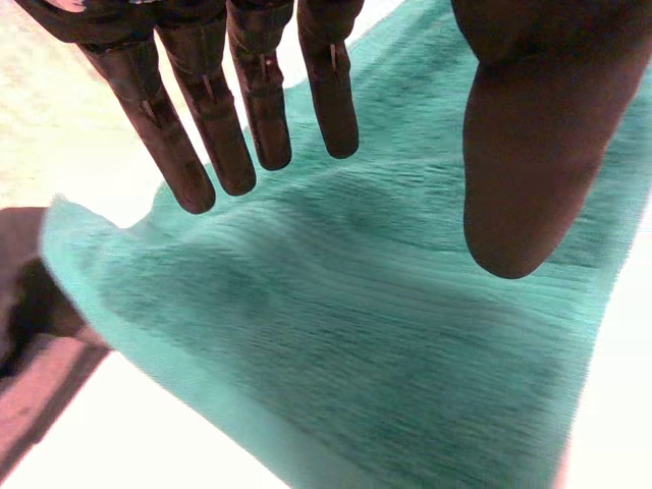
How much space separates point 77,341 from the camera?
9.27 inches

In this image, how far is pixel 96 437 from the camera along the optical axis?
0.190 meters

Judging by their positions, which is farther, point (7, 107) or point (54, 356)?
point (7, 107)

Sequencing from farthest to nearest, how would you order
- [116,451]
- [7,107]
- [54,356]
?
[7,107]
[54,356]
[116,451]

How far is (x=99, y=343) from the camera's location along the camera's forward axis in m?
0.233

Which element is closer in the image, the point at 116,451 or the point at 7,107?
the point at 116,451

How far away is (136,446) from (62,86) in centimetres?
61.5

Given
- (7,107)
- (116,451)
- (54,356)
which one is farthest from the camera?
(7,107)

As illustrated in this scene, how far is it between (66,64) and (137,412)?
23.97 inches

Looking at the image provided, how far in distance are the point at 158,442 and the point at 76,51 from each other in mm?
641

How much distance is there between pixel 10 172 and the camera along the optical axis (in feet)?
1.896

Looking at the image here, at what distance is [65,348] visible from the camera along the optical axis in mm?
233

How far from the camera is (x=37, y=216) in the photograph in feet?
1.025

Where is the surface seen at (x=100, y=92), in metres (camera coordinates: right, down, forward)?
(-0.358, -0.246, 0.626)

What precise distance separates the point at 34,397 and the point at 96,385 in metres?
0.037

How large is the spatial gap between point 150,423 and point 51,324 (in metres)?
0.123

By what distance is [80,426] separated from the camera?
0.645ft

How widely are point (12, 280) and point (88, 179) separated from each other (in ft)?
1.494

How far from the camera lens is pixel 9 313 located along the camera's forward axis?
0.246 meters

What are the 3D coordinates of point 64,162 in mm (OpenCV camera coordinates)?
(-408, -133, 617)

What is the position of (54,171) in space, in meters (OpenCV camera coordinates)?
(-0.420, -0.118, 0.611)

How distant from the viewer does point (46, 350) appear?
0.237m
